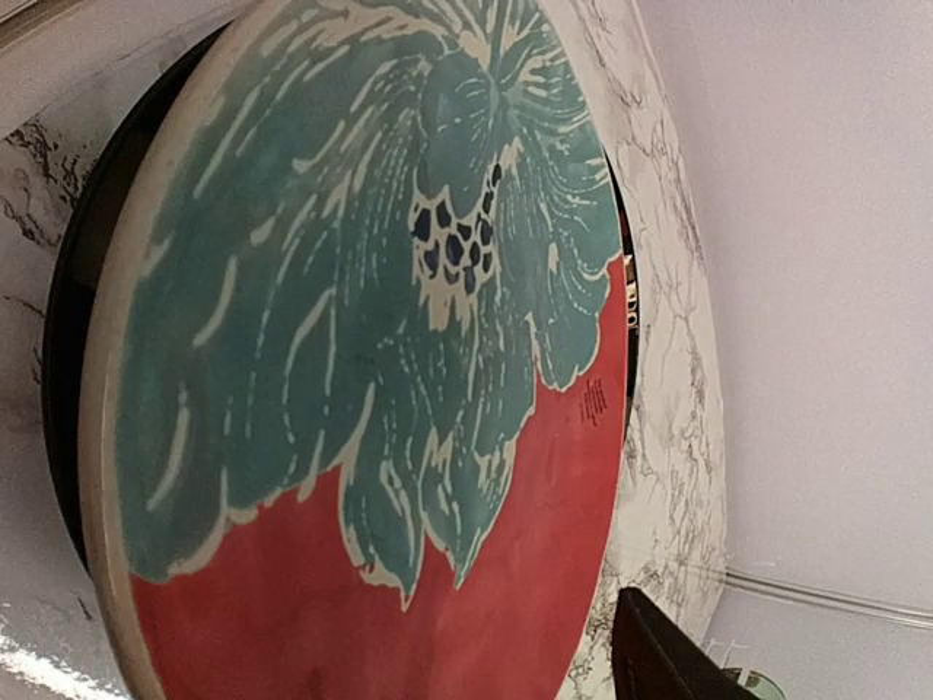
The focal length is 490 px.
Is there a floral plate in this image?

yes

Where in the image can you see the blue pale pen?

not in this picture

